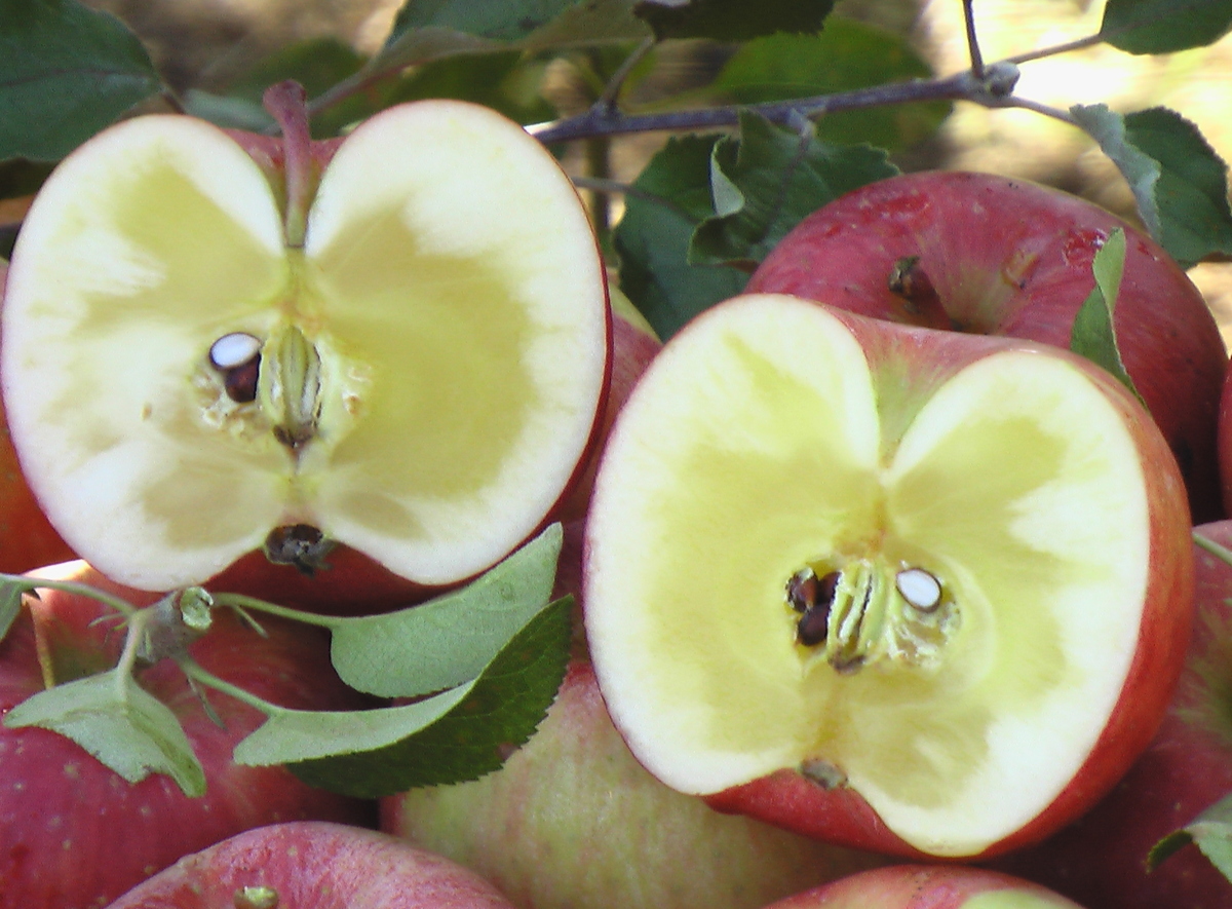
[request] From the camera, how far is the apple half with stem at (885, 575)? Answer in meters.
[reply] 0.267
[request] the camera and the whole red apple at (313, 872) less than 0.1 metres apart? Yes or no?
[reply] No
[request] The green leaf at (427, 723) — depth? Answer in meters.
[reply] 0.257
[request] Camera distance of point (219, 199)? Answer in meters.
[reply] 0.293
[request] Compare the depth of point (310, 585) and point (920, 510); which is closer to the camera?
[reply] point (920, 510)
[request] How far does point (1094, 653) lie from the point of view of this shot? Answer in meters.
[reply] 0.243
